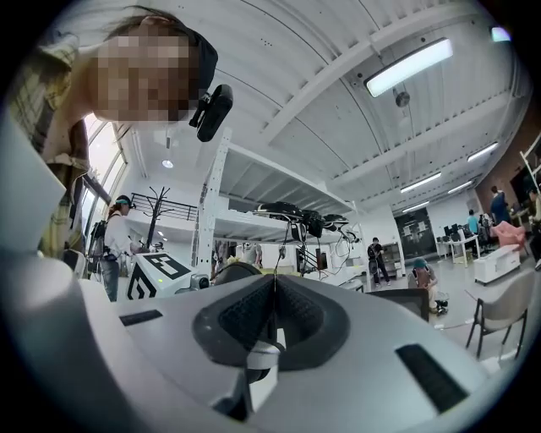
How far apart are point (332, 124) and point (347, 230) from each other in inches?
60.41

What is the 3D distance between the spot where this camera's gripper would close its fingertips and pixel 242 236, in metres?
1.11

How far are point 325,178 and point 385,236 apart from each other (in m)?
3.90

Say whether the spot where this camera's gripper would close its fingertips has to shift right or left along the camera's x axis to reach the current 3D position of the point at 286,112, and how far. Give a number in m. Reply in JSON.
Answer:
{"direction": "right", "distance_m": 0.166}

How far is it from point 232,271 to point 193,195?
20.419ft

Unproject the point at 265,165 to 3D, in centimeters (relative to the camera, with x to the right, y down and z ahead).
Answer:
(-5.6, -32.6, 84.5)

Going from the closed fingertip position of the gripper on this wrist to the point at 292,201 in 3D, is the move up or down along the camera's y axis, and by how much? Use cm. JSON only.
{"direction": "up", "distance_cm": 18.2}

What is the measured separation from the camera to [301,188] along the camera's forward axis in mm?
1168

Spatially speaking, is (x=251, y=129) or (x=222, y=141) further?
(x=251, y=129)

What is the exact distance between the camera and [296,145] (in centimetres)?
197.0

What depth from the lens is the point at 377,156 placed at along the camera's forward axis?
208.3 cm

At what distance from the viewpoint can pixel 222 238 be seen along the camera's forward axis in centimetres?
106.6

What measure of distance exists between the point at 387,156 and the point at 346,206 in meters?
1.68

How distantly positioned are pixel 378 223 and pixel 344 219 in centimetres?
460.2

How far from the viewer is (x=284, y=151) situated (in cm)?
211.1

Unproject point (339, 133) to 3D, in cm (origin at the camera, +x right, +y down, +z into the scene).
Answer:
(103.7, -126.6, 170.8)

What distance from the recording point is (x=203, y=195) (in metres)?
1.05

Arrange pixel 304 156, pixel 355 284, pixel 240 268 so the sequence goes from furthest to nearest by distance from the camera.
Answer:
pixel 304 156, pixel 355 284, pixel 240 268

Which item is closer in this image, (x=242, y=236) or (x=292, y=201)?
(x=242, y=236)

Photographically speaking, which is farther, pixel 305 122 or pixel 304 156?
pixel 304 156

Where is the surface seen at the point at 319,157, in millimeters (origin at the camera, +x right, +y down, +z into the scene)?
(876, -1054, 2254)

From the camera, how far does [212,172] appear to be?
57.0 centimetres

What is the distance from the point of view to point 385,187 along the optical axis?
3188 mm

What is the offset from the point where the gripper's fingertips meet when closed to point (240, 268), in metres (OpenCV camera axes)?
(-0.031, 0.011, 0.030)

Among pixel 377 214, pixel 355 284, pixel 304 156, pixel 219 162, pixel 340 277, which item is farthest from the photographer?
pixel 377 214

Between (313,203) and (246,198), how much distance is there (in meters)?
0.80

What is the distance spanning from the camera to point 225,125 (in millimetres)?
1562
